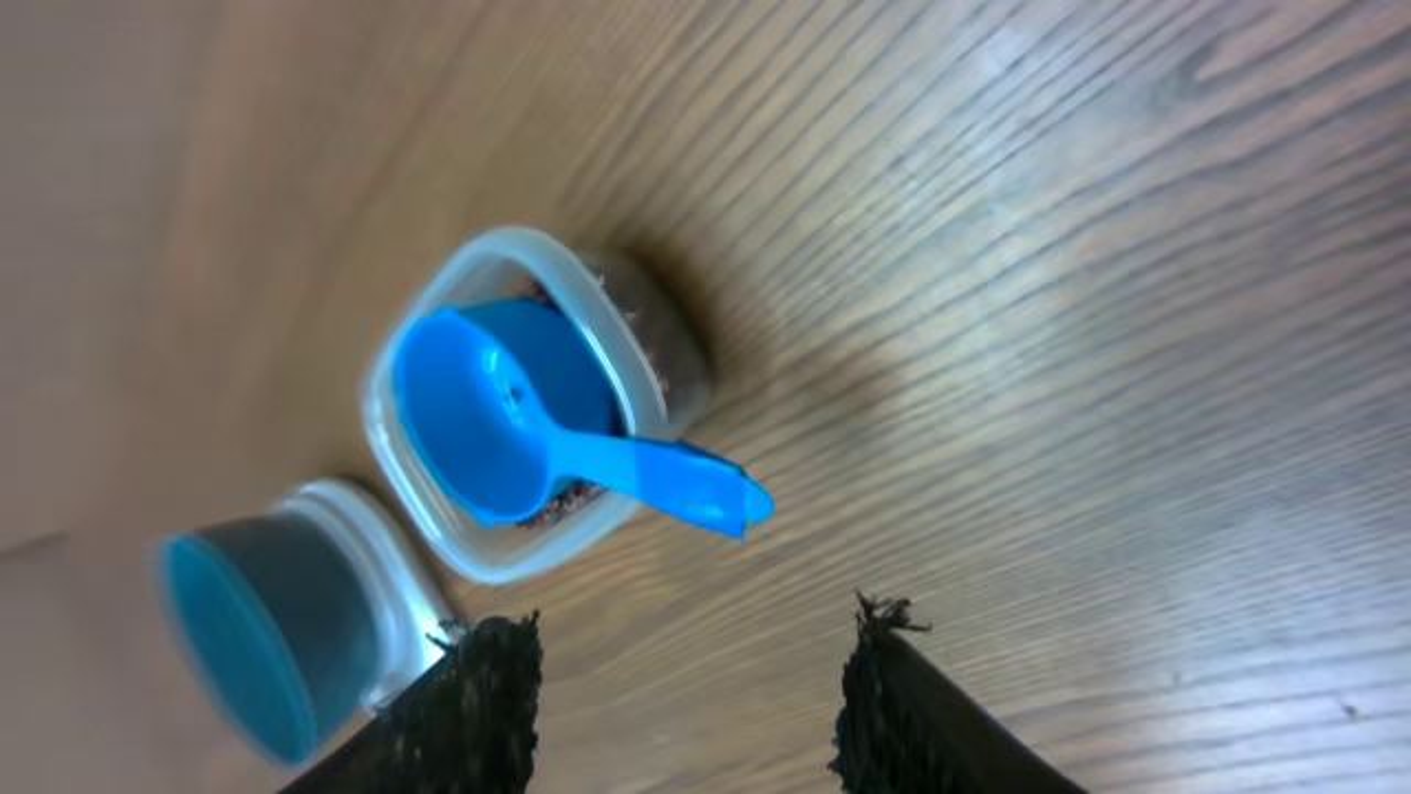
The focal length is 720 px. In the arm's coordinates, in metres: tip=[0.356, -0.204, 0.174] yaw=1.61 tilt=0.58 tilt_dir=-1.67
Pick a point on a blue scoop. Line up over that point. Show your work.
Blue scoop: pixel (501, 455)
Spot straight below the gripper: (1001, 340)
Offset right in the picture ~ -0.186 m
Offset up in the picture ~ -0.068 m
Picture right, in the arm's axes = (cos(yaw), sin(yaw)) = (cos(1.61), sin(1.61)) = (-0.039, 0.999)
Picture up, in the arm's axes = (-sin(yaw), cos(yaw)) = (-0.999, -0.039)
Move = offset right * picture right + offset up * picture up = -0.186 * (-0.039, 0.999) + (-0.068) * (-0.999, -0.039) = (0.075, -0.183) m
Goal = tip + move = (0.356, -0.204) + (0.075, -0.183) = (0.431, -0.387) m
Distance to move = sqrt(0.075**2 + (-0.183)**2) = 0.198 m
Already lined up (within 0.02 m)? 0.198 >= 0.02, so no
